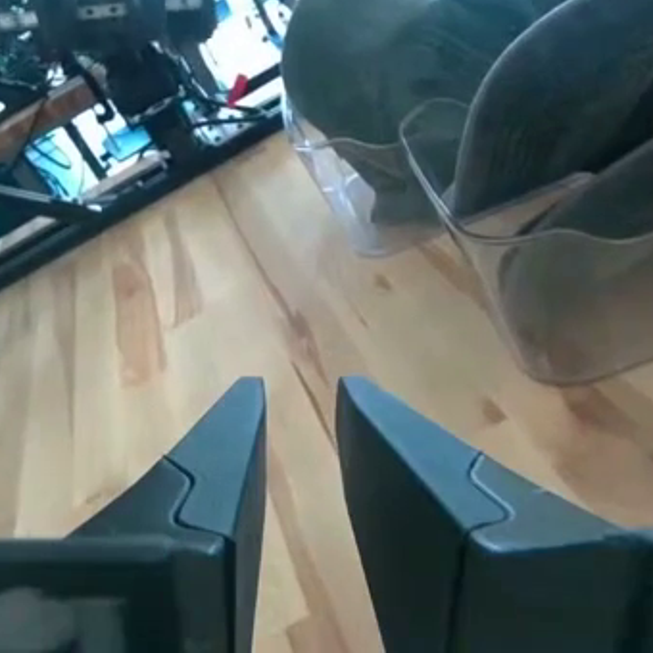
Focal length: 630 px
The horizontal offset in the image from the tool tip to the grey-green hat @ 640,95 is 14.6 cm to the right.
In the end effector frame, the vertical misalignment between the approach axis and the grey-green hat @ 640,95 is 4.8 cm up.
The forward offset of the grey-green hat @ 640,95 from the gripper's fingertips along the approach axis is 16.9 cm.
